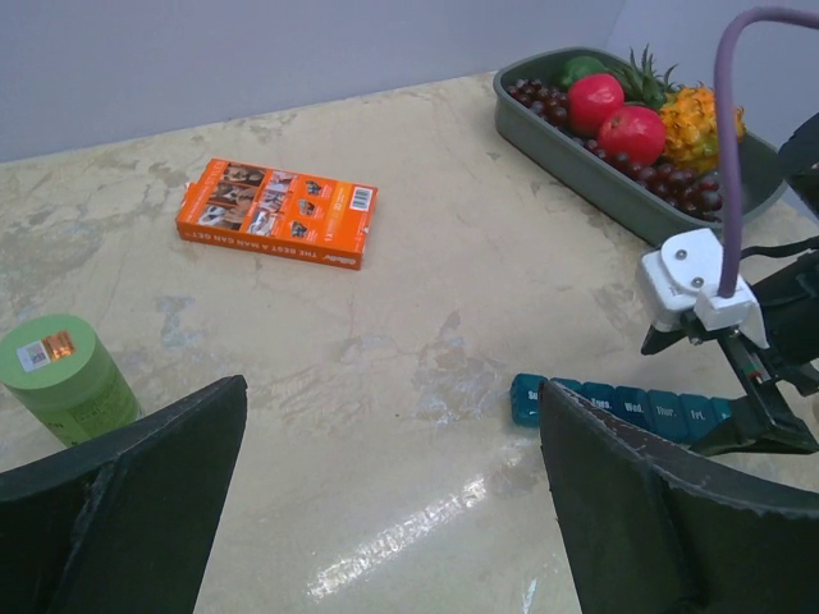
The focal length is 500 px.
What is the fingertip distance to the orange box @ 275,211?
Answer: 37.3 centimeters
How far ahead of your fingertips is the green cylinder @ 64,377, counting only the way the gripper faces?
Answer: 7.1 centimeters
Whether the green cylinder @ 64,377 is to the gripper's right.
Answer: no
